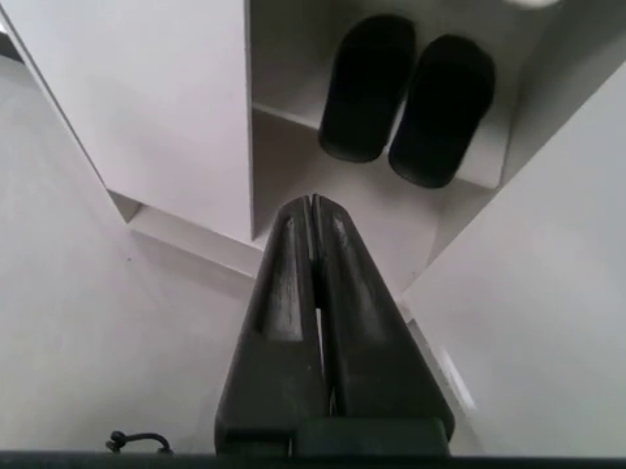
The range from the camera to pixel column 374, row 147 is 46.8 cm.
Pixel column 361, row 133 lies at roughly 46.7 cm from the camera.
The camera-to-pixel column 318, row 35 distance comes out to 50.7 cm.
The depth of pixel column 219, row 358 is 69.7 cm.
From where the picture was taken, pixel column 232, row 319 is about 71.6 cm away.
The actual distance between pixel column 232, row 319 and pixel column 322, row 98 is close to 40.7 cm.
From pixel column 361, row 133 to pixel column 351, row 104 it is 3.3 cm.
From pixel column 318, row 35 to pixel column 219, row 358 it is 51.0 cm.
